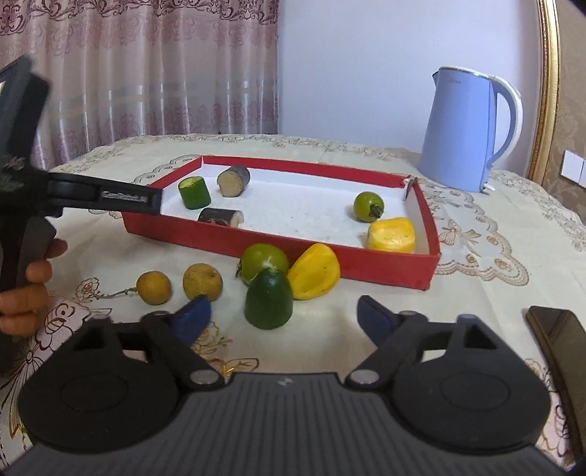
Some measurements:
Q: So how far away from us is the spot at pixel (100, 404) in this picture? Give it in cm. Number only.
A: 3.9
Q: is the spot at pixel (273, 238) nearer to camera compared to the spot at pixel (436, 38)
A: Yes.
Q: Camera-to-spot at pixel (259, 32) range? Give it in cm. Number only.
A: 111.3
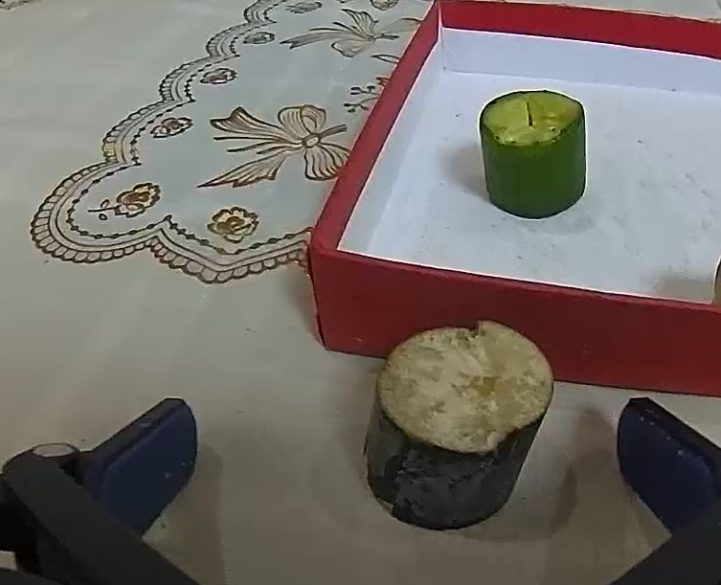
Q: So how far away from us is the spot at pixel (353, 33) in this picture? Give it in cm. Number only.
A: 36.0
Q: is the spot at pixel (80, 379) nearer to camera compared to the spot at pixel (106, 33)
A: Yes.
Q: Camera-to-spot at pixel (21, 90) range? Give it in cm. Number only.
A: 33.5
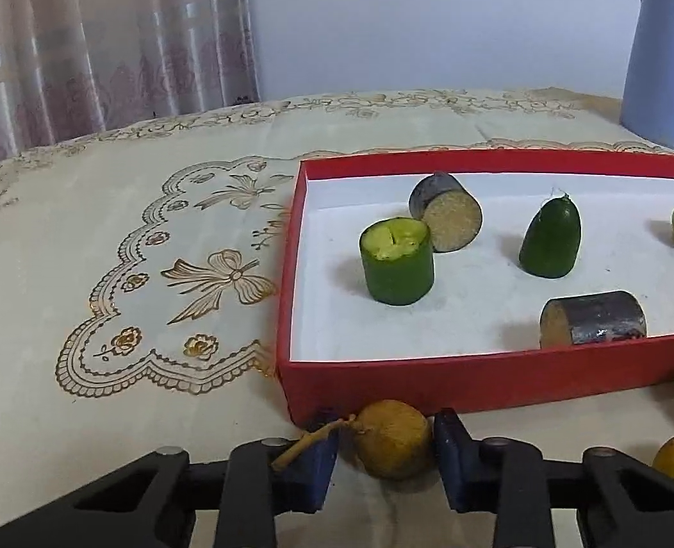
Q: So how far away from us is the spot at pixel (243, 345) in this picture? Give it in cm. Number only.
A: 21.2
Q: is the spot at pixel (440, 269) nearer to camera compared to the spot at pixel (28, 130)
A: Yes.
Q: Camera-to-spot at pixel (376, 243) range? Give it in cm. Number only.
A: 21.4
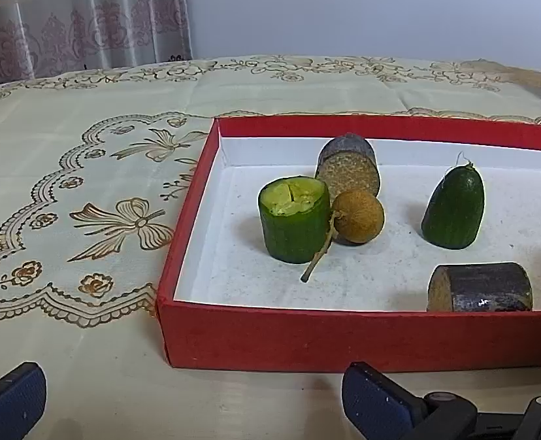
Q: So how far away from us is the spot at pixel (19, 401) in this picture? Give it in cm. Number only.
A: 10.7
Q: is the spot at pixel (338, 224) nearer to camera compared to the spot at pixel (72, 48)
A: Yes.
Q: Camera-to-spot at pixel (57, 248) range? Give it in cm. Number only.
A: 24.7
